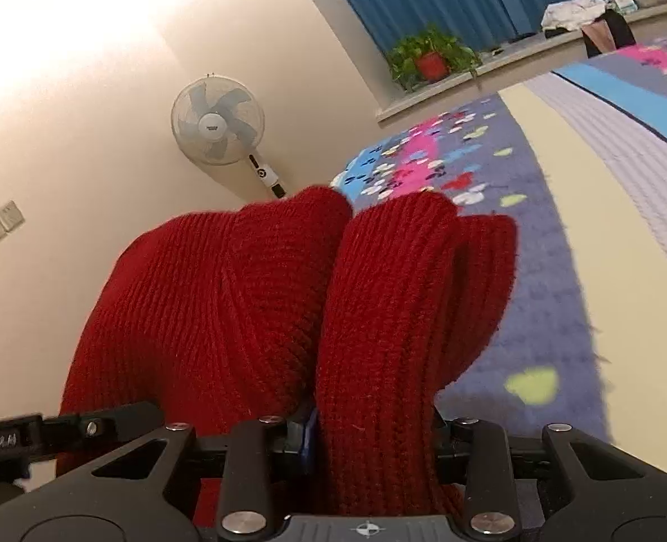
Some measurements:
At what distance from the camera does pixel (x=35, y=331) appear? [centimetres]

109.4 centimetres

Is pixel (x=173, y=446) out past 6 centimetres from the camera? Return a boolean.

True

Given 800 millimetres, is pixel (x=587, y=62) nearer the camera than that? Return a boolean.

False

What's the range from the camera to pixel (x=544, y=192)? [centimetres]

52.2 centimetres

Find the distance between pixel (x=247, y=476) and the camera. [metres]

0.069 metres

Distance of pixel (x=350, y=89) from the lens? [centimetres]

186.7 centimetres

